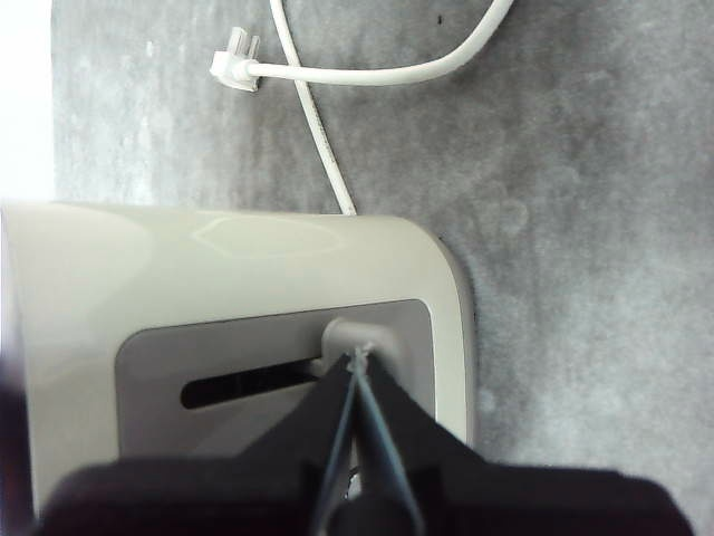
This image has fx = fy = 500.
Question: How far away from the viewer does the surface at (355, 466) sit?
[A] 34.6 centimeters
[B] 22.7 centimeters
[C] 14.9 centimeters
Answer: C

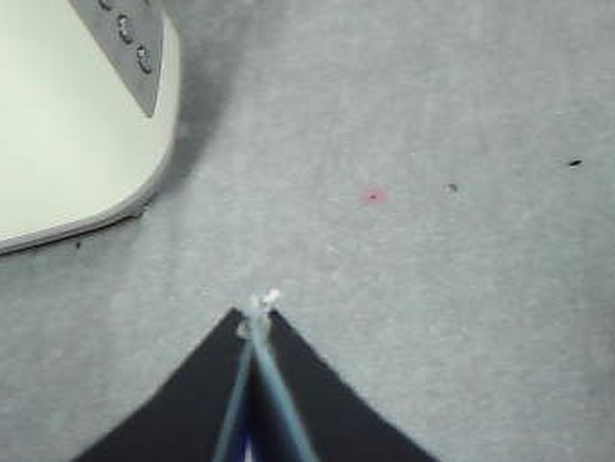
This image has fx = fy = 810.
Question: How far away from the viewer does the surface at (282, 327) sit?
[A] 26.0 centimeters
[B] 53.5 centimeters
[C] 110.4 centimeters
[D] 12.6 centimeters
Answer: D

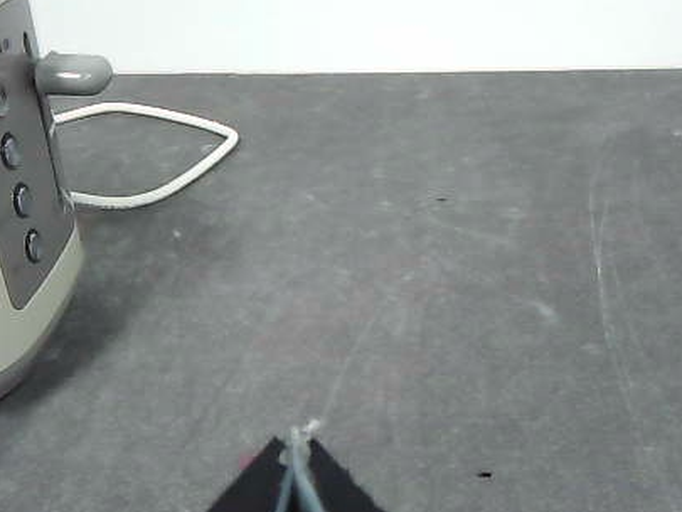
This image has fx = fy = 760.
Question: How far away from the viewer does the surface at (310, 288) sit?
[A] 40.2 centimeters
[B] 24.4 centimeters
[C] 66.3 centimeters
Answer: A

